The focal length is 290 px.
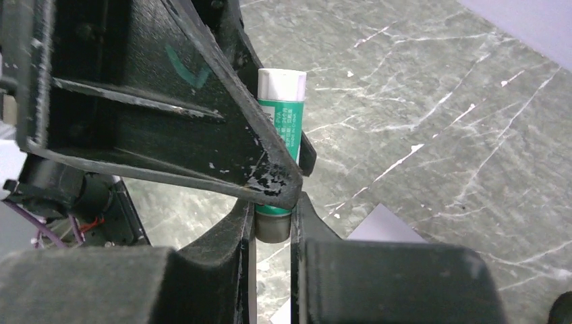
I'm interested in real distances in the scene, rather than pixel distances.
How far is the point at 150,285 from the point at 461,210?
457 millimetres

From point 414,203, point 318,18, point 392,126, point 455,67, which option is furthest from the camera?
point 318,18

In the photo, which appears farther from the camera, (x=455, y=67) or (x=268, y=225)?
(x=455, y=67)

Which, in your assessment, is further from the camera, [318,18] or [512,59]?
[318,18]

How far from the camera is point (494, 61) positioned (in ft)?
1.640

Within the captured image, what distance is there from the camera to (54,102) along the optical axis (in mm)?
85

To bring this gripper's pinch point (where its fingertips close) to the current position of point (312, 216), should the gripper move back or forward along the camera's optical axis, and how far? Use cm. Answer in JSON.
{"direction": "back", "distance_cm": 4.5}

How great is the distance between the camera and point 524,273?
0.365 meters

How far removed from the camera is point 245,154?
0.098 m

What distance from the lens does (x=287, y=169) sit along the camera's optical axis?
0.325 ft

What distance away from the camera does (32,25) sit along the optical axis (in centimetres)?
7.9

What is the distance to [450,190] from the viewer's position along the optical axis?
1.378ft

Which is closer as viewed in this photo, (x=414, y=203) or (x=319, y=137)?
(x=414, y=203)

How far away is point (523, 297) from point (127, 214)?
565 millimetres

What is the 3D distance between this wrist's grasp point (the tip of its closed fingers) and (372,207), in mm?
306

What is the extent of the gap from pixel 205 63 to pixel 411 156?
1.365ft

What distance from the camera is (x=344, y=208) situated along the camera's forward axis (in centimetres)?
43.0

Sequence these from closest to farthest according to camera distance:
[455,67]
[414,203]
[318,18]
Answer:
1. [414,203]
2. [455,67]
3. [318,18]

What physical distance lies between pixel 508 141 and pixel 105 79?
1.703ft

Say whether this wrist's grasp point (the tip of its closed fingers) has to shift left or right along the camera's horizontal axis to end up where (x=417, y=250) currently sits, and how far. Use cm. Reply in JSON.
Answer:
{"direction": "right", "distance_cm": 2.0}

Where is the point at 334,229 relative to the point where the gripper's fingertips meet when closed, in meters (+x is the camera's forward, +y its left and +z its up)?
(0.270, -0.068, -0.079)

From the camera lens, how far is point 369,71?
0.525m

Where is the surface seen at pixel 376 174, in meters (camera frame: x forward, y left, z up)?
(0.444, -0.130, -0.021)

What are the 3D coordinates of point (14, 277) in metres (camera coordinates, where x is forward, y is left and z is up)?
(0.032, 0.030, -0.013)

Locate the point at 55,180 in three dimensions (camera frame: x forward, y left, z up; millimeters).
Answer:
(362, 295, -25)

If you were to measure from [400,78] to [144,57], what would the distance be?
0.494 m
